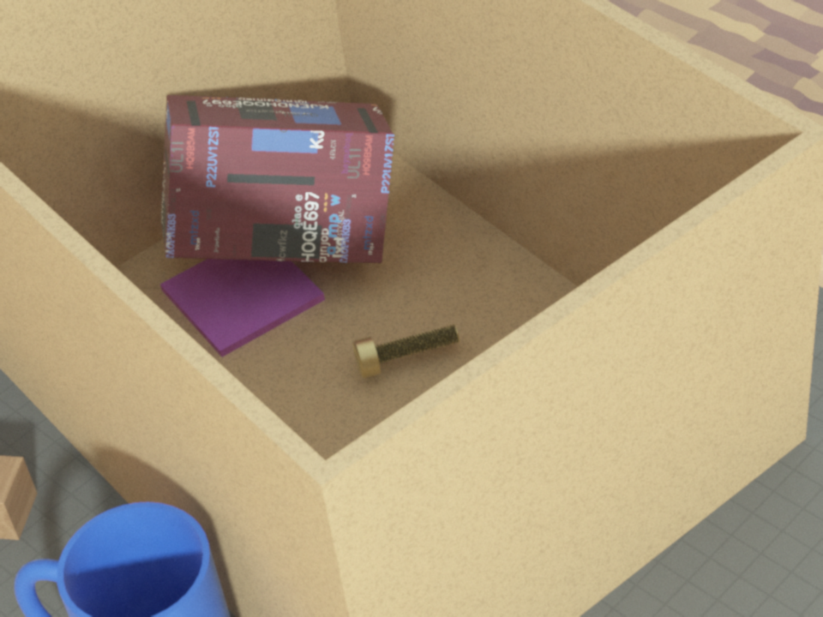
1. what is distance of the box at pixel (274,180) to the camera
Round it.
1.05m.
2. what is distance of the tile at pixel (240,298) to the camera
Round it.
1.10m.
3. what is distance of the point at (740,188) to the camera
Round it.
0.81m.
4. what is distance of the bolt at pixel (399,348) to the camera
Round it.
1.04m.
